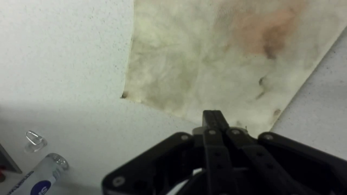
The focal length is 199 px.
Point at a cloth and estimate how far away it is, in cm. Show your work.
Location: (195, 59)
Edges: (127, 68), (314, 68)
Apparent size = 314 - 127 = 187 px
Physical size ≈ 30.4 cm
Distance from the camera = focal length · physical size / apparent size = 199 · 30.4 / 187 = 32.4 cm
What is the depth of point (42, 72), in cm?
44.3
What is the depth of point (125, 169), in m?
0.09
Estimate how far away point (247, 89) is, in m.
0.34
